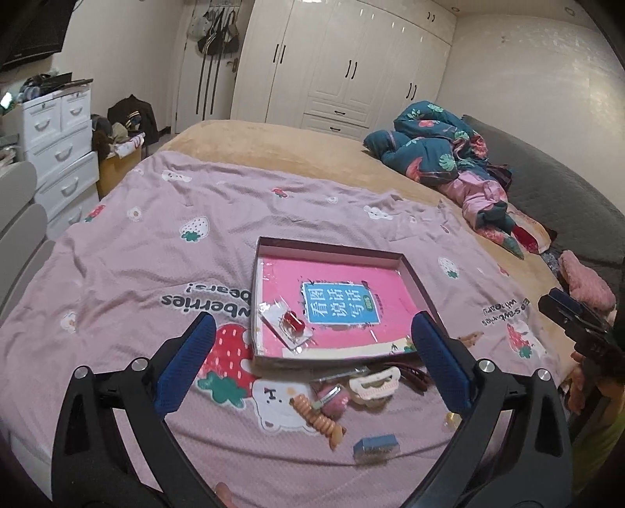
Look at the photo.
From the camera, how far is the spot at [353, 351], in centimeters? 31.8
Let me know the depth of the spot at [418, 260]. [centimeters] 53.7
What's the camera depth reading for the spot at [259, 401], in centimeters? 22.9
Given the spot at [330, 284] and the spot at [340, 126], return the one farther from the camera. spot at [340, 126]
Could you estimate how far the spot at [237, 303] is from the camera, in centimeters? 33.3
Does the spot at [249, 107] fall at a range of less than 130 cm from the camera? no
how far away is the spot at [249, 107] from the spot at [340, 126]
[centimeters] 106.1
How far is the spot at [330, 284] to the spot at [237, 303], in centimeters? 16.4
